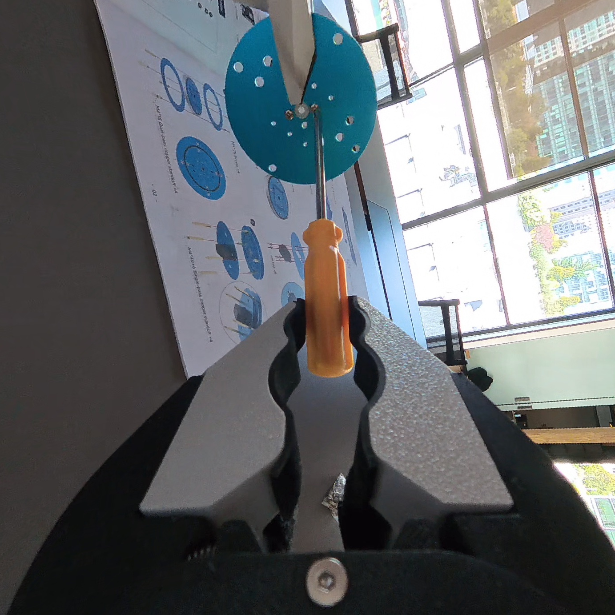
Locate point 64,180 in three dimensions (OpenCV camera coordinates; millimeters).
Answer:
(-106, -54, 172)

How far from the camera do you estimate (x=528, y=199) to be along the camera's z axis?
3035mm

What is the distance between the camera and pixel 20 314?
0.15 meters

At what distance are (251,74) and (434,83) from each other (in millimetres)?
3929

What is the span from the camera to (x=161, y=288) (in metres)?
0.20

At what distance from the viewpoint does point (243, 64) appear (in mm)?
189

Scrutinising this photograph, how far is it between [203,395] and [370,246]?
0.43 m

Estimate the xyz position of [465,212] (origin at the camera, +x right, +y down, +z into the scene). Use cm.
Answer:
(150.1, -86.3, 331.9)

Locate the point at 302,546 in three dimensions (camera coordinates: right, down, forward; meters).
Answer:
(-0.002, 0.172, 0.244)

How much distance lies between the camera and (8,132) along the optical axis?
0.522 ft

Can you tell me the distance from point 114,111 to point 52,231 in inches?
3.16

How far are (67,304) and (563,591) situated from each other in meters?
0.18

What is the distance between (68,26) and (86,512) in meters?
0.23

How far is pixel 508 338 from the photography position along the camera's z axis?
2698mm

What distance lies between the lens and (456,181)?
334.3 centimetres

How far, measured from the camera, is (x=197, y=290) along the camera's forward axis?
0.722 ft

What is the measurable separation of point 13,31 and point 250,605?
0.754 ft

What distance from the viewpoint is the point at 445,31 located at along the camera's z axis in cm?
331.8
